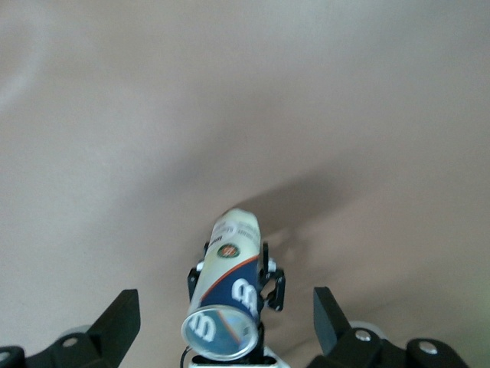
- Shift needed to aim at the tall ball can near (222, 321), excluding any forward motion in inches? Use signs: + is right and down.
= [-0.5, 3.3]
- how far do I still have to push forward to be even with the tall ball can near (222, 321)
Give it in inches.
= 4.4
